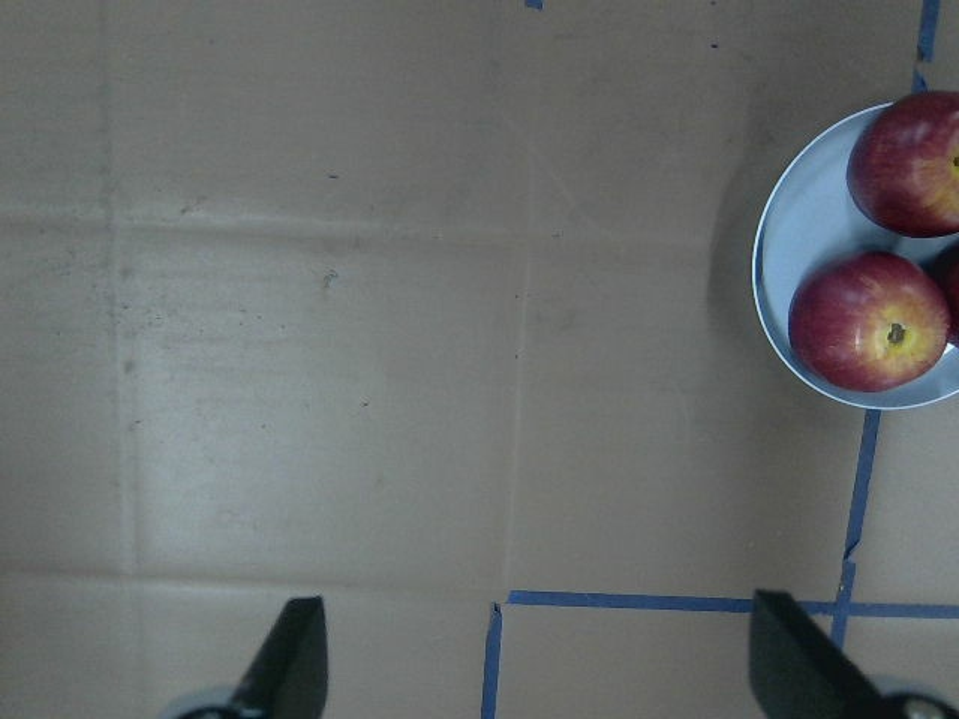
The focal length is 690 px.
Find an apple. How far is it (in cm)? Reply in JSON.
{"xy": [904, 161], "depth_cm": 35.9}
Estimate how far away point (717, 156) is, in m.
0.419
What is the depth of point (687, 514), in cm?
45.9
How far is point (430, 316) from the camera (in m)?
0.432
